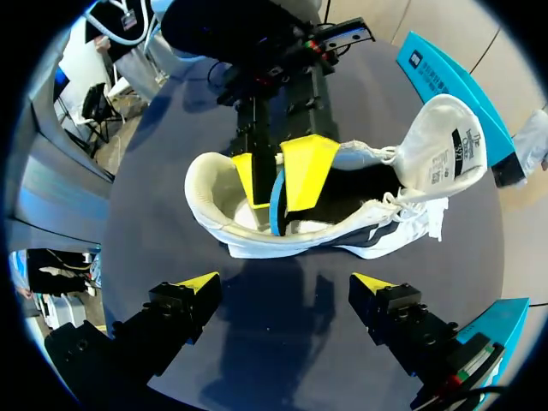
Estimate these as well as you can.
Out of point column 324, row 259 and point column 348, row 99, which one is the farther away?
point column 348, row 99
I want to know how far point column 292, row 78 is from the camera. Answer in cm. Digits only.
8.8
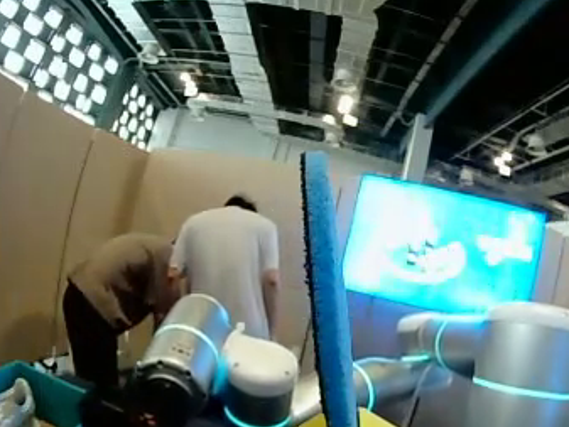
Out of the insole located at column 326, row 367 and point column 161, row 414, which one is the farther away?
point column 161, row 414
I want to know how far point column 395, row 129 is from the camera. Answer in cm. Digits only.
752.2
